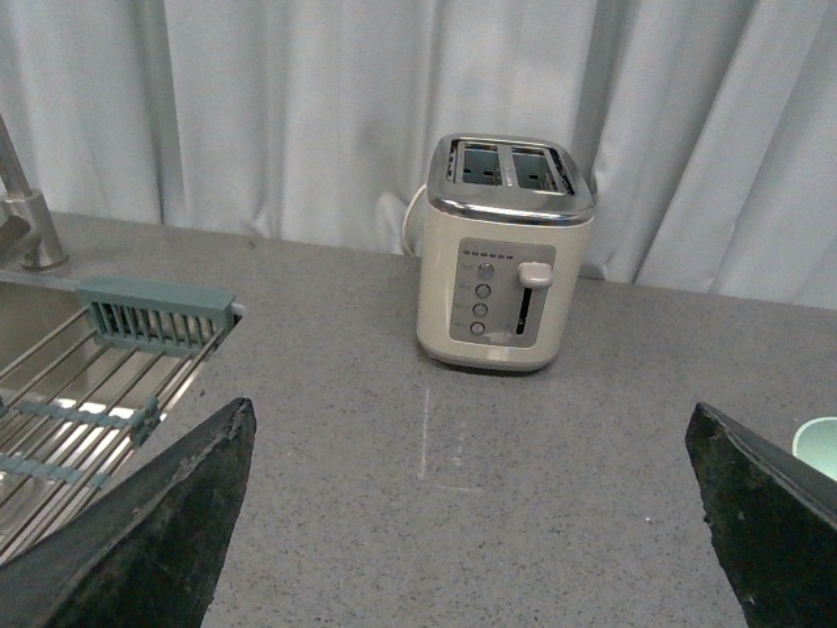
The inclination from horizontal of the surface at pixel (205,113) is 85 deg.
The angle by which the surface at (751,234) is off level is 89 deg.
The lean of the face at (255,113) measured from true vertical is 2 deg.
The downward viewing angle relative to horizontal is 33 deg.
